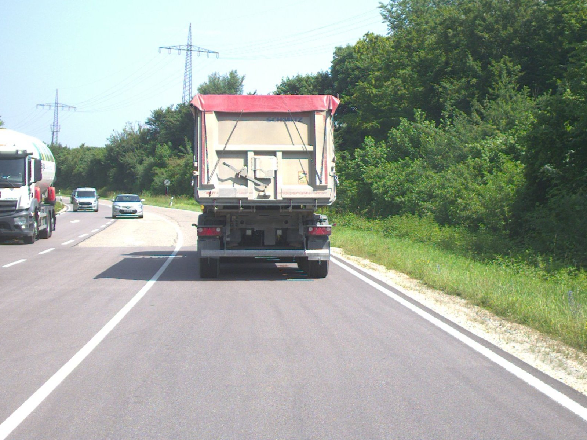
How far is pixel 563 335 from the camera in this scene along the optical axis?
15002 millimetres

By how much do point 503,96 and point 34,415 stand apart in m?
54.0

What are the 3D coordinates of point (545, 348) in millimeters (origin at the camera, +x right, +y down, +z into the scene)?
(2699, 1364, 13454)

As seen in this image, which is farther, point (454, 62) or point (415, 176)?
point (454, 62)

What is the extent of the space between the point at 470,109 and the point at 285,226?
134ft

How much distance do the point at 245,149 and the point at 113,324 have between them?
25.2ft

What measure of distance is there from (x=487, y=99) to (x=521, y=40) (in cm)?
1114

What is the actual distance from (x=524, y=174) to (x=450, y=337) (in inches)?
959

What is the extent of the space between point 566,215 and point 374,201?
3127 centimetres

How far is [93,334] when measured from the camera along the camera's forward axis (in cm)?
1393

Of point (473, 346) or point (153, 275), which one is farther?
point (153, 275)

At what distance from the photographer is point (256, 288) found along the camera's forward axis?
20997mm

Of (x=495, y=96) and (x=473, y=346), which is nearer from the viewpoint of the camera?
(x=473, y=346)

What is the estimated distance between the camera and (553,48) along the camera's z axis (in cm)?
6102

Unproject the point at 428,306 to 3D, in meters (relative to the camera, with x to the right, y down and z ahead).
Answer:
(1.90, 1.22, 17.73)

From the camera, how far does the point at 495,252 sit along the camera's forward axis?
33.1 metres

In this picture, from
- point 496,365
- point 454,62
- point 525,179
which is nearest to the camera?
point 496,365

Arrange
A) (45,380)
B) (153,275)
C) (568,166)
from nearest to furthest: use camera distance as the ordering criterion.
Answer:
(45,380) < (153,275) < (568,166)

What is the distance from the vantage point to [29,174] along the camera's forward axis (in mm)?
39948

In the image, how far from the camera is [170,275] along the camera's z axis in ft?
79.4

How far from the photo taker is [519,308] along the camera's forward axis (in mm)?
17127

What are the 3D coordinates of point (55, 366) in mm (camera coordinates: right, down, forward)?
(-2109, 1290, 11154)

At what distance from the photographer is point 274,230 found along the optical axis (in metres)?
22.6
